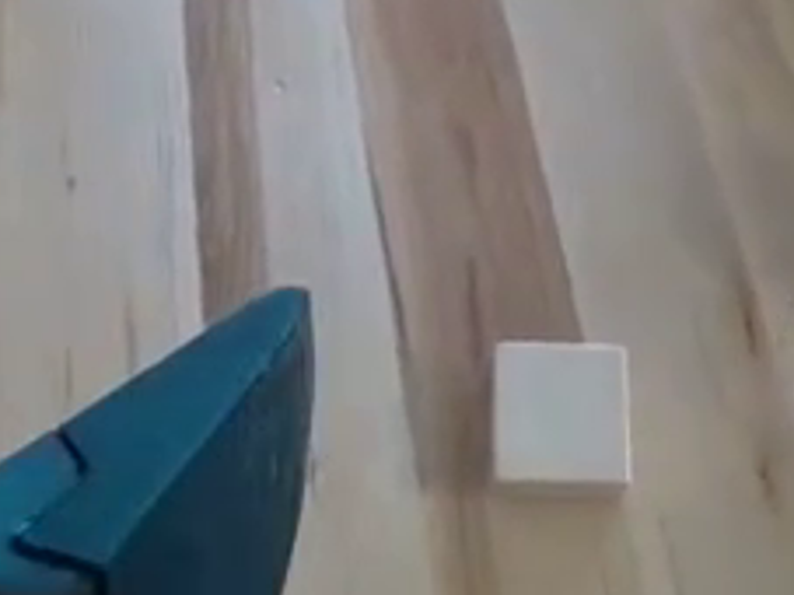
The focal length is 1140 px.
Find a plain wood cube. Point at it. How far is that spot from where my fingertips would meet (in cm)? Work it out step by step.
Where the fingertips would meet: at (573, 333), depth ≈ 10.9 cm
Plain wood cube: at (561, 379), depth ≈ 24.9 cm
Forward = object depth − fingertip depth = 24.9 − 10.9 = 14.0 cm
Right of the fingertips ≈ 1.1 cm
Down from the fingertips ≈ 3.4 cm
Straight-line distance = √(forward² + right² + down²) = √(14.0² + 1.1² + 3.4²) = 14.4 cm
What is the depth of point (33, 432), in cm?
25.2
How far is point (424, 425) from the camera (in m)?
0.26
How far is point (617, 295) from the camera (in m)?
0.27
